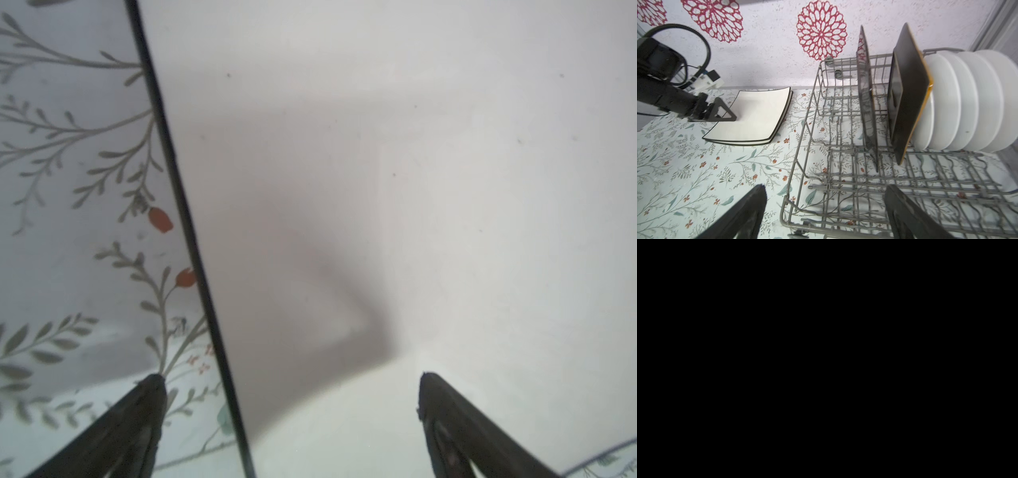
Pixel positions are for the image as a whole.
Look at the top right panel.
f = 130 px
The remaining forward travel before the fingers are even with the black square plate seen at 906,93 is 12.5 centimetres.
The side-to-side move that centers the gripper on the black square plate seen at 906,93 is 12.1 centimetres right.
